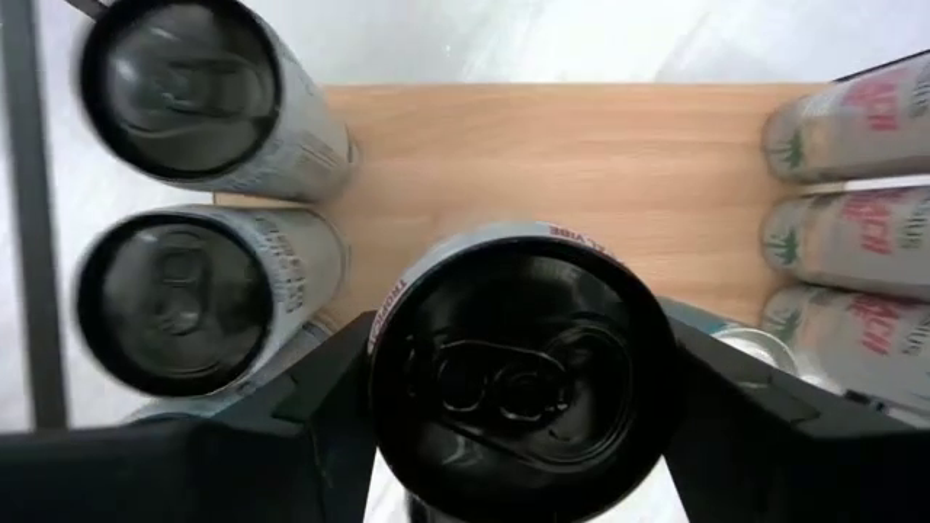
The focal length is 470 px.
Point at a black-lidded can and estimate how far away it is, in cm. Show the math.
Location: (525, 397)
Opposite edges: (371, 371), (677, 371)
Size in the image = 677 − 371 = 306 px
Real size ≈ 5.1 cm
Depth = focal length × real size ÷ size in the image = 470 × 5.1 ÷ 306 = 7.8 cm
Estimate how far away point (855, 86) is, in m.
0.254
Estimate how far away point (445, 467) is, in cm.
8.2
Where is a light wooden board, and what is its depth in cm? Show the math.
Location: (625, 161)
Opposite edges: (330, 204), (772, 204)
Size in the image = 772 − 330 = 442 px
Real size ≈ 28.4 cm
Depth = focal length × real size ÷ size in the image = 470 × 28.4 ÷ 442 = 30.2 cm
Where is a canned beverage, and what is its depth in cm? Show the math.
Location: (208, 278)
Opposite edges: (212, 207), (212, 391)
Size in the image = 391 − 207 = 184 px
Real size ≈ 5.2 cm
Depth = focal length × real size ÷ size in the image = 470 × 5.2 ÷ 184 = 13.3 cm
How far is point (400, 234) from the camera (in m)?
0.286
